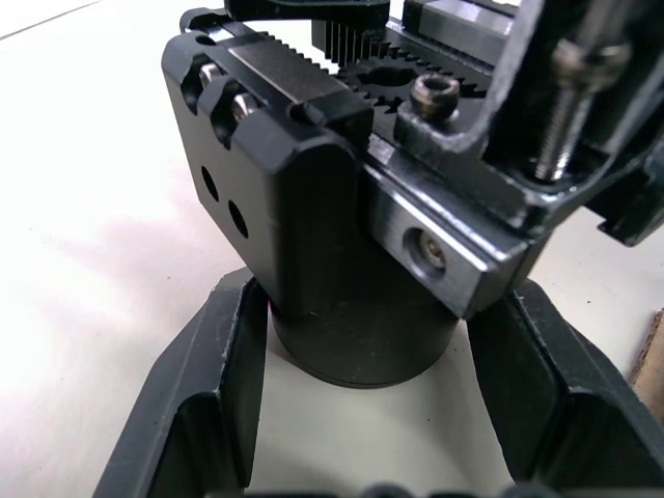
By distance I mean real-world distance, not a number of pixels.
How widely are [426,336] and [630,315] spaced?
64 mm

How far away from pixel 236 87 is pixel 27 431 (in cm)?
8.3

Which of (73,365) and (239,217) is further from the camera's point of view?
(73,365)

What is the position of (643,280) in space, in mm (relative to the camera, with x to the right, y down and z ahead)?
(86, 9, 112)

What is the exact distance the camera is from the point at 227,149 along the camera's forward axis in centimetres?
6.0

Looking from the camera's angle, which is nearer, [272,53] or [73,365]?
[272,53]

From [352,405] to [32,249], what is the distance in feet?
0.33

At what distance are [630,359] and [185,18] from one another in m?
0.12

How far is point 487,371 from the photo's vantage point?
0.08 metres

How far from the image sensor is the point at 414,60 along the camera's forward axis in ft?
0.22

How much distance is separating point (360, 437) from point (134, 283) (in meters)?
0.07

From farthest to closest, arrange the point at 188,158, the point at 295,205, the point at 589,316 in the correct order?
the point at 589,316 → the point at 188,158 → the point at 295,205

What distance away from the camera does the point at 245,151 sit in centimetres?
5.5

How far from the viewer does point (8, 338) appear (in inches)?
3.84

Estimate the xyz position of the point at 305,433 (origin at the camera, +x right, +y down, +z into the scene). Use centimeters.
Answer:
(-0.6, 4.0, 8.7)

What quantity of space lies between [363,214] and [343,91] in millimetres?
17

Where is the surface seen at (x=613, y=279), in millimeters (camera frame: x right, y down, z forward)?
(78, 9, 113)

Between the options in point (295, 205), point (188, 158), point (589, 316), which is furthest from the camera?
point (589, 316)

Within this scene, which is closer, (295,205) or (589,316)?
(295,205)

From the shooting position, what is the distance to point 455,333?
102 mm

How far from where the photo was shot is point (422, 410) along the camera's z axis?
91mm

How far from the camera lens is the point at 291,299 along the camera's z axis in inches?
2.63

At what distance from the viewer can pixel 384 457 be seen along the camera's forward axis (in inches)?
3.33
